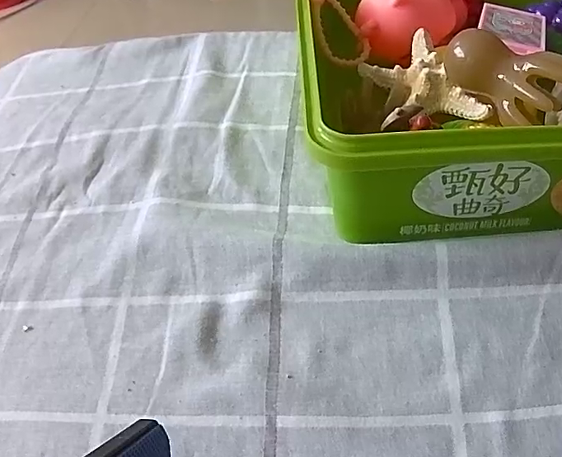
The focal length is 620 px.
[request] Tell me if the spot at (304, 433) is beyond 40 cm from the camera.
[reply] No
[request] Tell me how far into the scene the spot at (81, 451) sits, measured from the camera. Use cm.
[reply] 22.2 cm
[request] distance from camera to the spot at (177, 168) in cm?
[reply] 31.9 cm
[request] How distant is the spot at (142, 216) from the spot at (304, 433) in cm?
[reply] 13.8 cm
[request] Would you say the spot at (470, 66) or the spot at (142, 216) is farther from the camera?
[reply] The spot at (142, 216)
